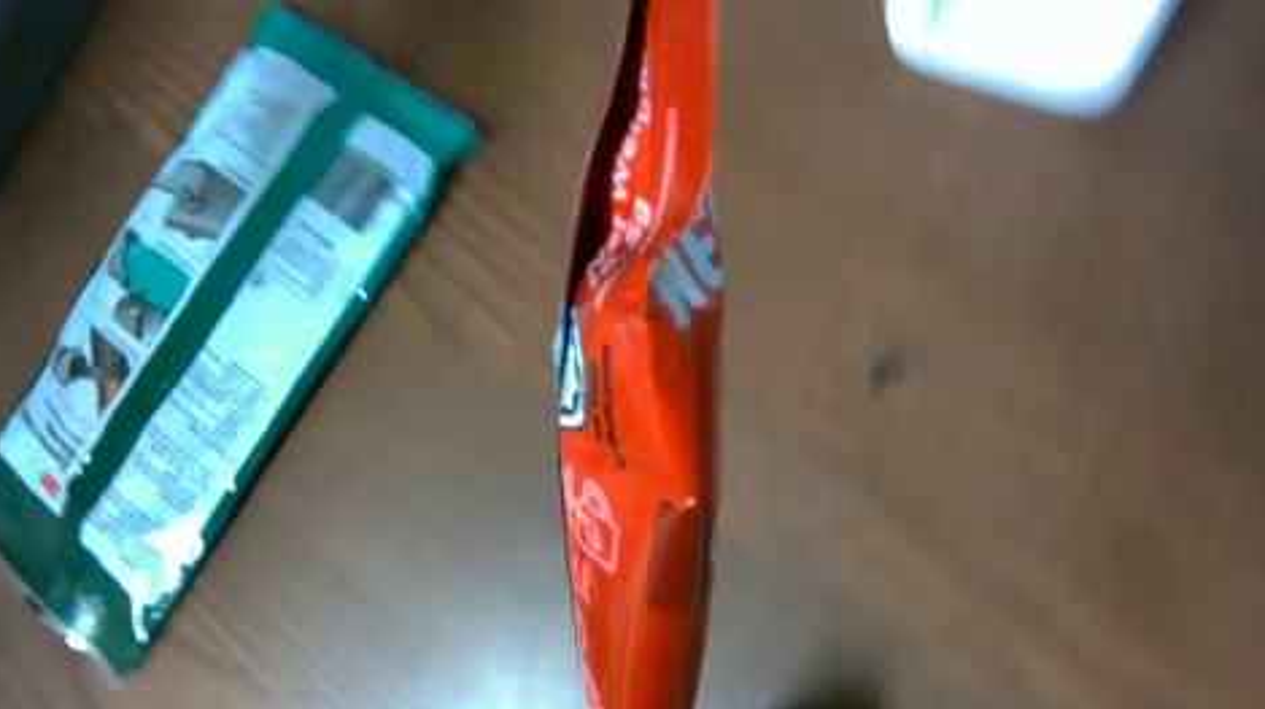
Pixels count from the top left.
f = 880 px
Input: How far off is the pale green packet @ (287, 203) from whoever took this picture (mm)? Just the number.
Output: 392
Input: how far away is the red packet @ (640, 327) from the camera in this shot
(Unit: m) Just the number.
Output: 0.065
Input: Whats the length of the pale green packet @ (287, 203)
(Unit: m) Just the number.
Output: 0.304
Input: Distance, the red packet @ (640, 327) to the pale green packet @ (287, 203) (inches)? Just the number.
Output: 14.9
